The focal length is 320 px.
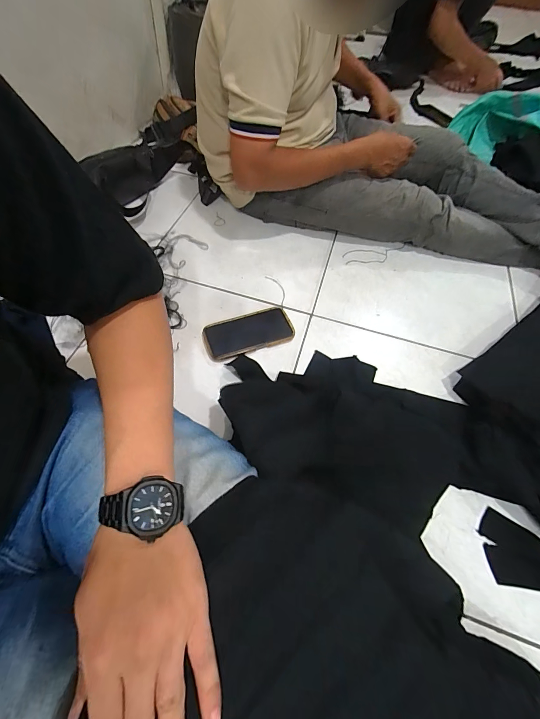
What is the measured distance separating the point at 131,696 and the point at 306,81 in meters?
0.80

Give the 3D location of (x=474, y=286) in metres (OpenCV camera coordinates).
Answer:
(0.435, -0.170, 0.719)

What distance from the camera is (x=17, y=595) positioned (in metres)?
0.28

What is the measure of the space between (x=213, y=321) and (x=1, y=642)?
1.586 ft

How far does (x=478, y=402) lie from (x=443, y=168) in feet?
1.70

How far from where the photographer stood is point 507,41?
1.47m

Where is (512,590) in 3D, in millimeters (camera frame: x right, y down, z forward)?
(298, 281, 455)

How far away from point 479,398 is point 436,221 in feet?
1.21

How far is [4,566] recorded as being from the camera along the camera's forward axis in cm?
28.8

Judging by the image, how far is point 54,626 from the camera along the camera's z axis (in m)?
0.28

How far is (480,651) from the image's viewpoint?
35.5 cm

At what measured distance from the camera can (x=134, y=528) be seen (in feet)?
0.76

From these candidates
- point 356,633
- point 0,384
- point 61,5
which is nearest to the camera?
point 356,633

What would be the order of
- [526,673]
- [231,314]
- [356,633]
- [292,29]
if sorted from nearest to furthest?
[356,633], [526,673], [292,29], [231,314]

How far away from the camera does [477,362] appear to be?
0.57 meters

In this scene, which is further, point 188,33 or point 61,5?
point 188,33

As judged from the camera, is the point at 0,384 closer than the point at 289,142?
Yes

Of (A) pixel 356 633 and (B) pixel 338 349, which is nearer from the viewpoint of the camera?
(A) pixel 356 633

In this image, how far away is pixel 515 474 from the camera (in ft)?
1.66

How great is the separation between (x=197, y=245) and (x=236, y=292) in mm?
175

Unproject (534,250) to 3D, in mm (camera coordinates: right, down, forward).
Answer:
(550, -240, 703)

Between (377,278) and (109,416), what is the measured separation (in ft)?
2.05

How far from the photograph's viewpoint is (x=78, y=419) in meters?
0.34
